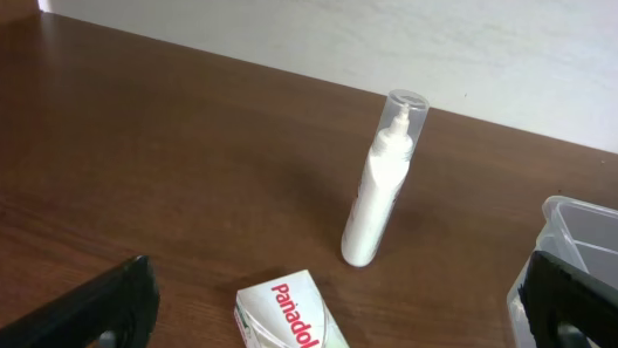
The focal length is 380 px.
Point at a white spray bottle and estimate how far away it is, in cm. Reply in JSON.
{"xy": [406, 107], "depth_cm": 25.6}
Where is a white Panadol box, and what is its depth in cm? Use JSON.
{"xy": [285, 318], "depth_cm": 22.8}
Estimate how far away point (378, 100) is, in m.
0.611
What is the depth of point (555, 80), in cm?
58.8
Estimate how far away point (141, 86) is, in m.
0.492
